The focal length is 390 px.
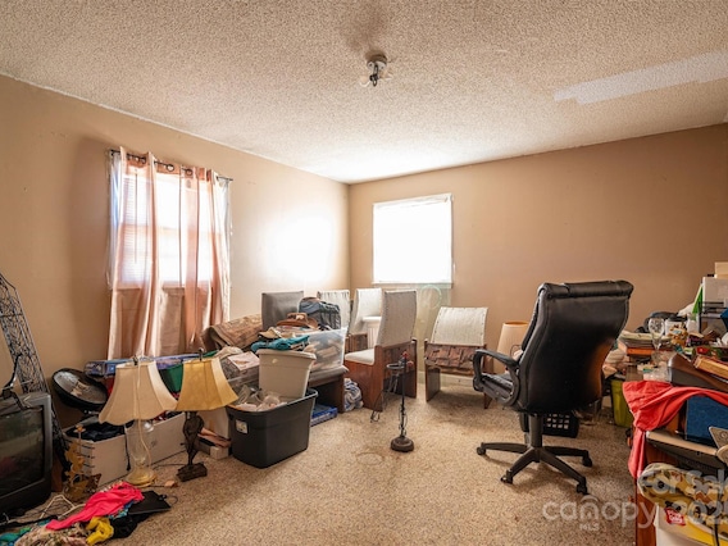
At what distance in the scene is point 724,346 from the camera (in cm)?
160

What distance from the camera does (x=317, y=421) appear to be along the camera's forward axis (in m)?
3.17

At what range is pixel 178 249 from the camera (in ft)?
10.8

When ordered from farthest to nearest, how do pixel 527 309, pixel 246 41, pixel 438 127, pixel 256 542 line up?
pixel 527 309 → pixel 438 127 → pixel 246 41 → pixel 256 542

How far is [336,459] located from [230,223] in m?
2.40

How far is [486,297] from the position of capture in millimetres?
4402

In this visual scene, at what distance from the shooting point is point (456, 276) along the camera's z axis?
15.1ft

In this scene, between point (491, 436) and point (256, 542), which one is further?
point (491, 436)

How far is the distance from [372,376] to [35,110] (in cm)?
316

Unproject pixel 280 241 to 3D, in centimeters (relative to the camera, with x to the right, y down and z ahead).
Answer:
(-94, -35, 435)

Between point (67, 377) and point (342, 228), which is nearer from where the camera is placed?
point (67, 377)

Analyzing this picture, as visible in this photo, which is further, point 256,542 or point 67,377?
point 67,377

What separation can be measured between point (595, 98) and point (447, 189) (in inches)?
77.0

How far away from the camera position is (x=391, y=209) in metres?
5.08

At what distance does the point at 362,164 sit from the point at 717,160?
324cm

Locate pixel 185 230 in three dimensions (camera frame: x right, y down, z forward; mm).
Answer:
(-1539, -370, 3335)

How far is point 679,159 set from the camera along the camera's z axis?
348 centimetres

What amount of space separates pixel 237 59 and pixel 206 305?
2.06 meters

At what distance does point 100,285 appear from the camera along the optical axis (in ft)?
9.37

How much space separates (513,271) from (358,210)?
2202 millimetres

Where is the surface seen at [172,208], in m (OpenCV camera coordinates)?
(-1.62, -0.55, 3.26)

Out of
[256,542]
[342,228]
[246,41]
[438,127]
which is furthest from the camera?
[342,228]

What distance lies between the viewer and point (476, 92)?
273 cm
